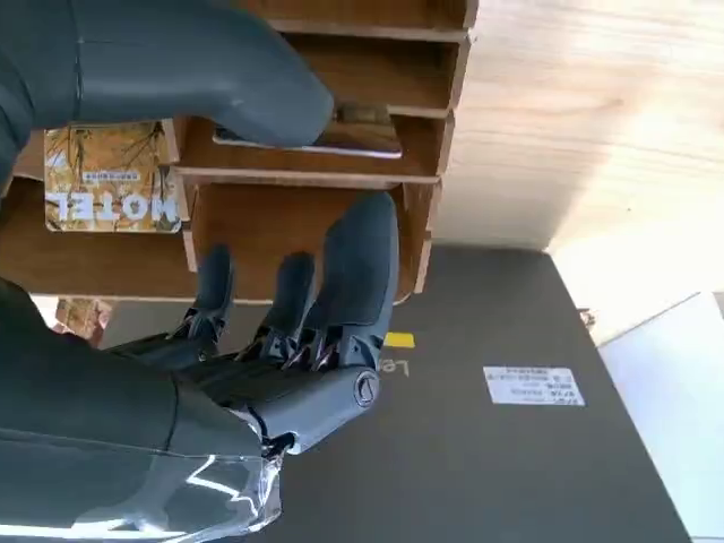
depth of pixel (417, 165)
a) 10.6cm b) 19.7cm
b) 19.7cm
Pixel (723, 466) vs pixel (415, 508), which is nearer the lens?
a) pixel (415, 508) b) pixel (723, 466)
a) pixel (415, 508)
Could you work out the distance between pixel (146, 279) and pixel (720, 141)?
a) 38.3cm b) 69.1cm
a) 38.3cm
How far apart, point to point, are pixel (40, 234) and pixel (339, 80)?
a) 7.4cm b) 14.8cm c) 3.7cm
b) 14.8cm
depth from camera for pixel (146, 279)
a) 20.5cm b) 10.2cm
a) 20.5cm
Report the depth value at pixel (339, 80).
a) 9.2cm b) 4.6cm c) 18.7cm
c) 18.7cm
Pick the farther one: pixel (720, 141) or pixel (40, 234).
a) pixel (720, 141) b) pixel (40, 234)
a) pixel (720, 141)
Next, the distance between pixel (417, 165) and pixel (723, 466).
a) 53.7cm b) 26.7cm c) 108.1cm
a) 53.7cm
